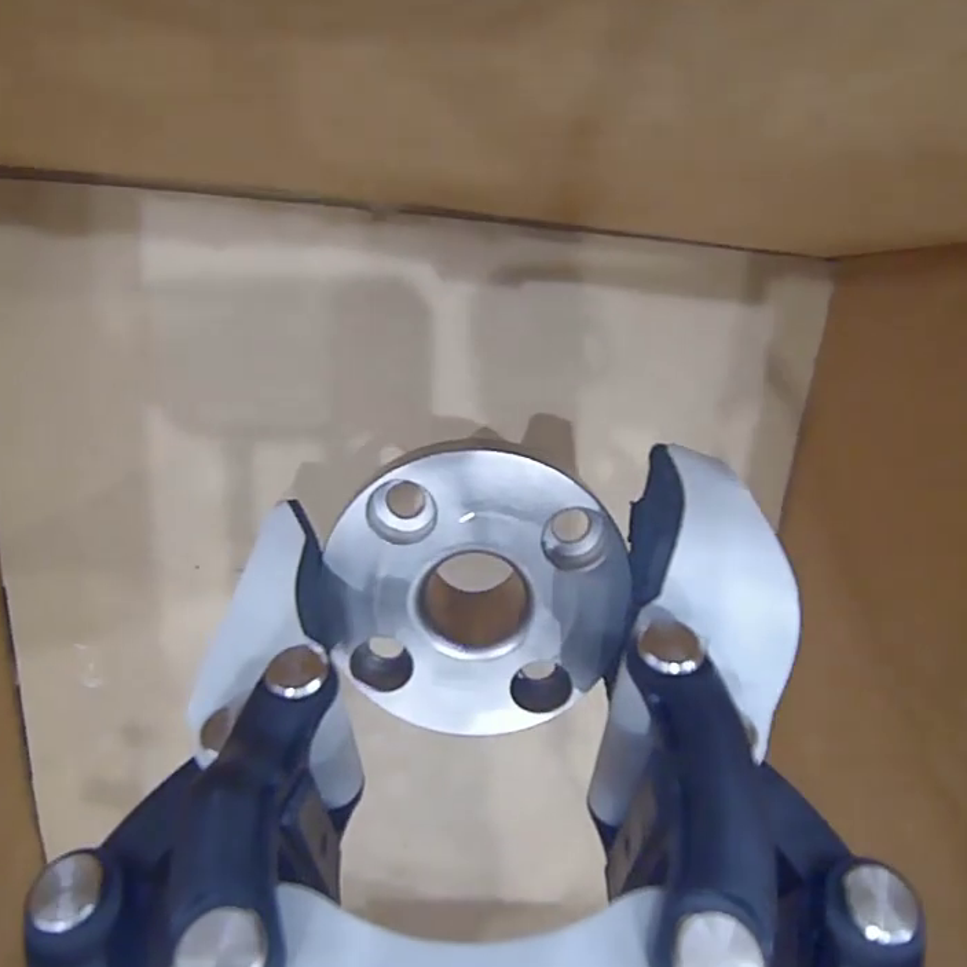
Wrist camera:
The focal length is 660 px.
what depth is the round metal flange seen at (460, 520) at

0.108 m.

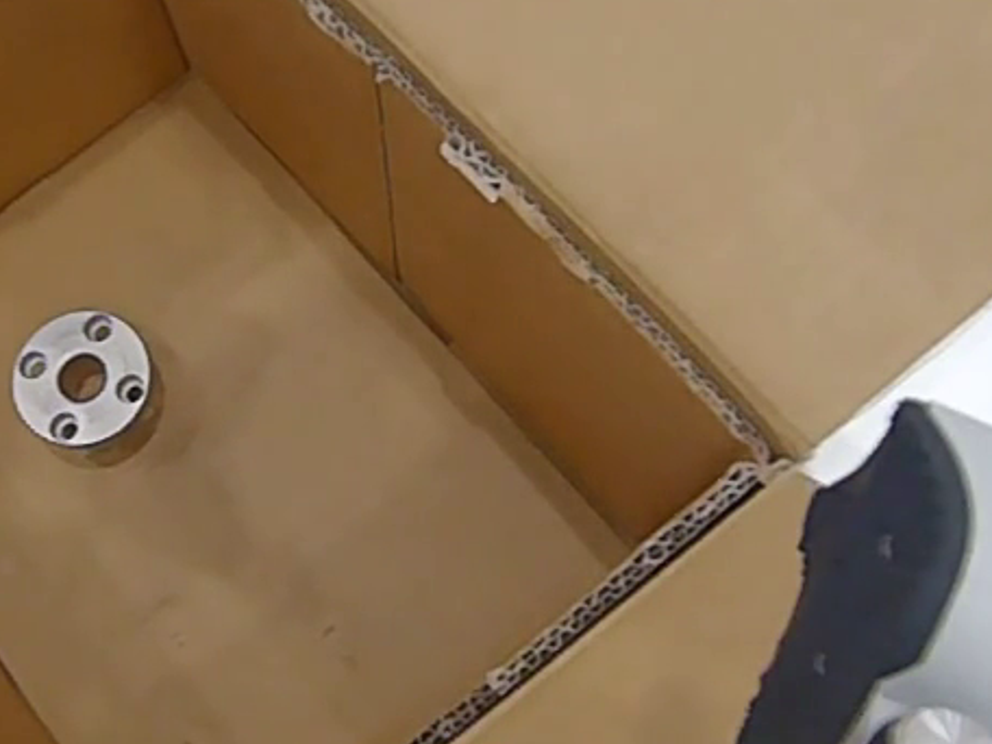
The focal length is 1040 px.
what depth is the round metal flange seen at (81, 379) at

0.418 m.

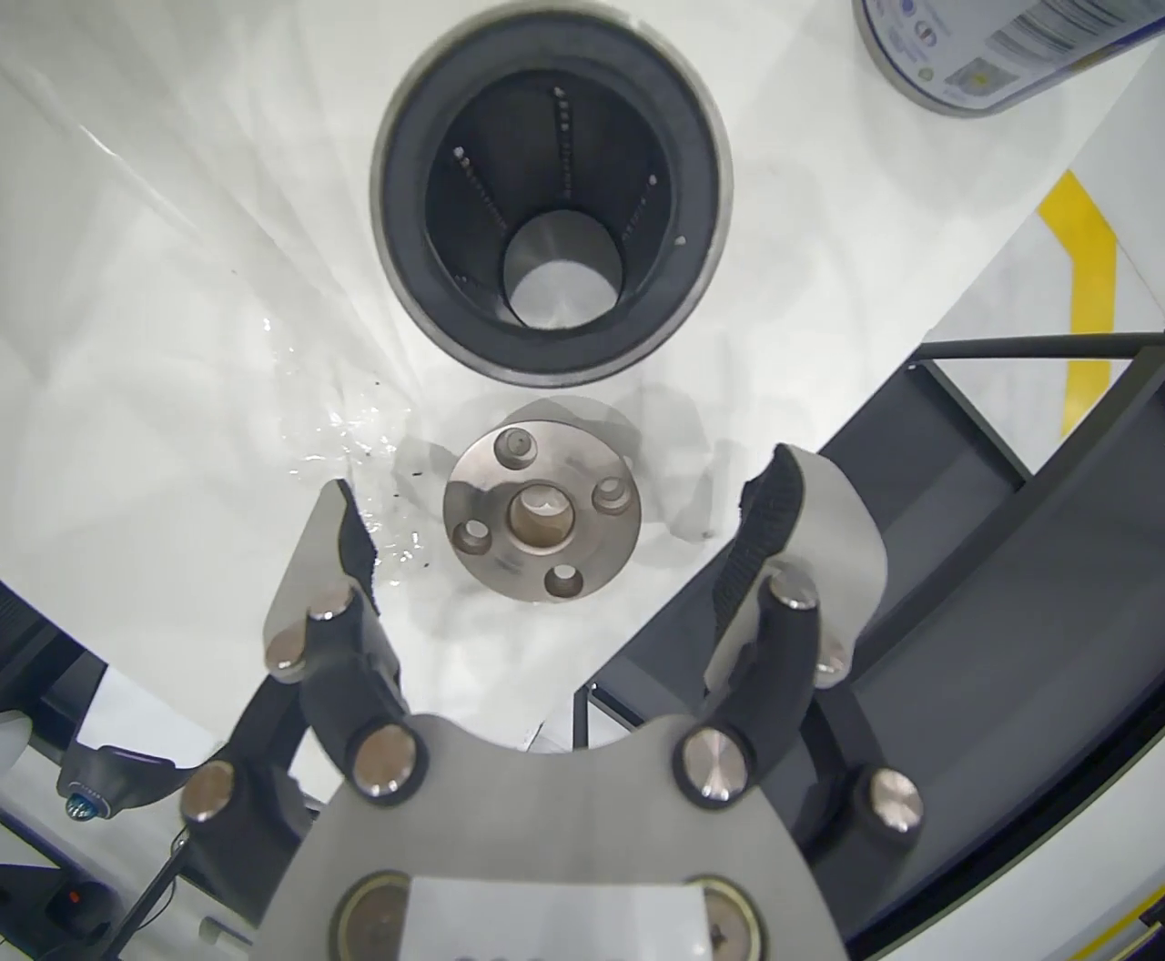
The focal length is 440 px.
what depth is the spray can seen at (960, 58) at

0.085 m.

